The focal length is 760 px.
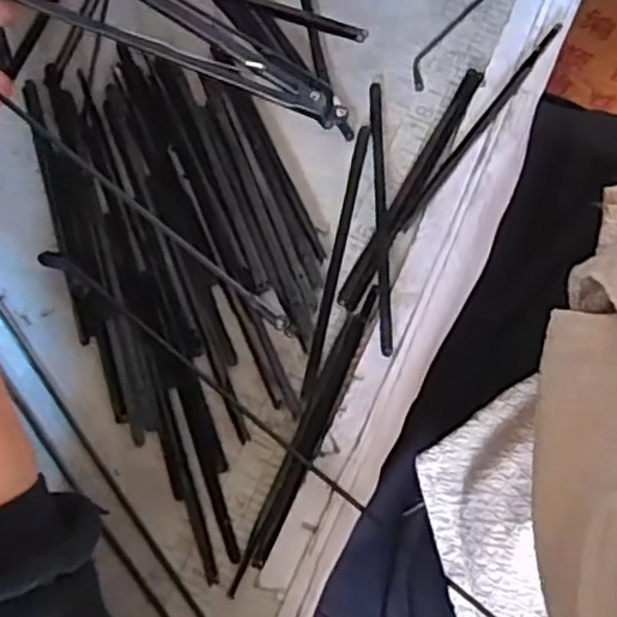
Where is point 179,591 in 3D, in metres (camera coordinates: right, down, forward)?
(-0.042, 0.091, 0.249)

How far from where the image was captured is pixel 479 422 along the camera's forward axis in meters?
0.36

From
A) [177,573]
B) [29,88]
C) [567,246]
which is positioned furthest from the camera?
[567,246]

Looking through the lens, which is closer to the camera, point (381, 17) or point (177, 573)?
point (177, 573)

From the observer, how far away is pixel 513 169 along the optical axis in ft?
0.89

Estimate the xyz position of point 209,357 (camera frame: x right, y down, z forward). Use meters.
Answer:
(-0.034, 0.017, 0.260)

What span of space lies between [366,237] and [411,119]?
4.8cm

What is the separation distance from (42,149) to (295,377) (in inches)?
4.93

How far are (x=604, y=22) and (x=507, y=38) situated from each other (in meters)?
0.42

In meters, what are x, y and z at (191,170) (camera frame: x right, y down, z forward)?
(-0.042, -0.050, 0.267)

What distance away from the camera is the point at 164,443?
256 mm

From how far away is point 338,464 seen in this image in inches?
9.86

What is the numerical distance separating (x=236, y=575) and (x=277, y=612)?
0.02 m

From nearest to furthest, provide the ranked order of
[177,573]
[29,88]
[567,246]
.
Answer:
[177,573] → [29,88] → [567,246]

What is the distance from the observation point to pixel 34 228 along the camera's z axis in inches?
10.53

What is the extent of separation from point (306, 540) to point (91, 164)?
0.492ft

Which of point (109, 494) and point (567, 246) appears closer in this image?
point (109, 494)

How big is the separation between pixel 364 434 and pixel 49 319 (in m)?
0.12

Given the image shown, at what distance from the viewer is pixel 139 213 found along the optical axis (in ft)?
0.87

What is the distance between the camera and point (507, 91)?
10.81 inches

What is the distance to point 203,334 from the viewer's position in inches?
10.27

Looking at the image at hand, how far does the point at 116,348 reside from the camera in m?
0.26
